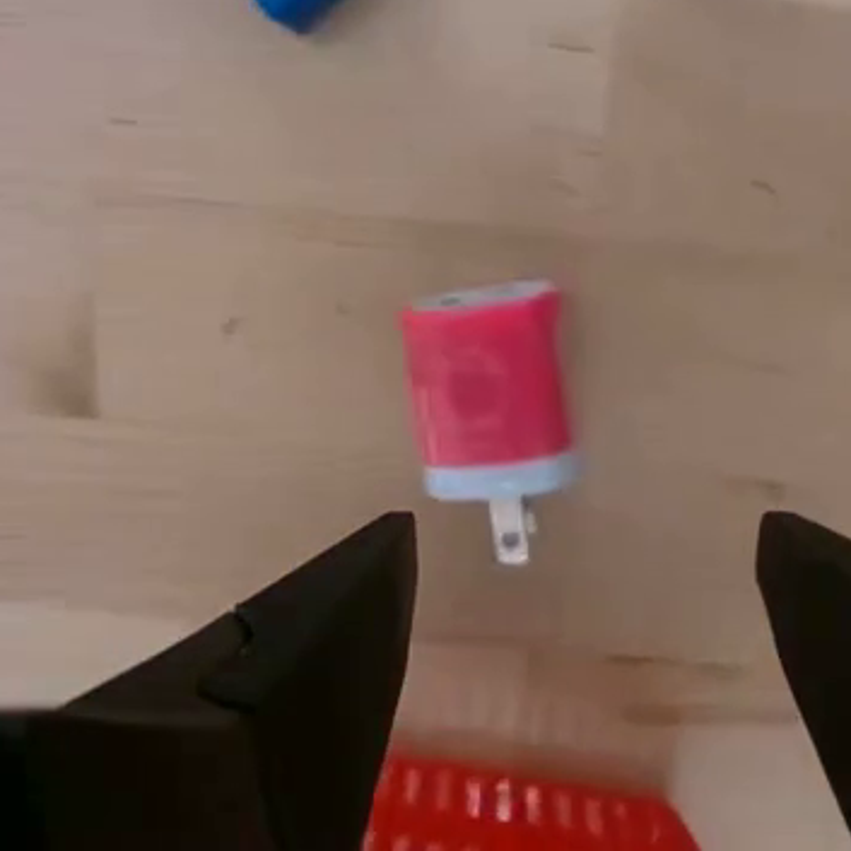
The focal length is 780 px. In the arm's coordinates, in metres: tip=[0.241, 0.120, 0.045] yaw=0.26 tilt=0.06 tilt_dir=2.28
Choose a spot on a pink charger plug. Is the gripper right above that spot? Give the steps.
Pink charger plug: pixel (485, 394)
Where the gripper would land: (582, 413)
Gap right in the picture ~ -0.018 m
Gap up in the picture ~ 0.012 m
Picture right, in the arm's axes = (cos(yaw), sin(yaw)) = (cos(0.26), sin(0.26)) = (0.966, 0.257)
Picture up, in the arm's axes = (-sin(yaw), cos(yaw)) = (-0.257, 0.966)
Move = gap right * picture right + gap up * picture up = -0.018 * (0.966, 0.257) + 0.012 * (-0.257, 0.966) = (-0.020, 0.007) m
Goal = tip + move = (0.241, 0.120) + (-0.020, 0.007) = (0.221, 0.127) m
Distance to move = sqrt((-0.020)**2 + 0.007**2) = 0.021 m
Lined up (within 0.02 m)? 0.021 >= 0.02, so no
